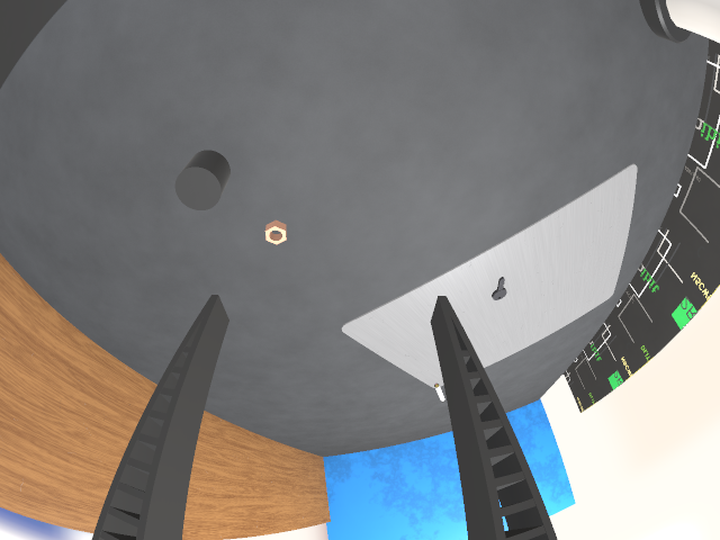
Prompt: depth of the key at (x=500, y=290) relative to the cap at (x=203, y=180), how much more
(1) 42 mm
(2) 331 mm
(3) 83 mm
(4) 166 mm
Response: 4

Prompt: Okay, how far behind the nut at (x=276, y=236) does point (x=680, y=269) sit?
(1) 134 mm
(2) 66 mm
Response: 1

Prompt: Say the depth of point (x=350, y=168).
(1) 137 mm
(2) 289 mm
(3) 199 mm
Response: 3

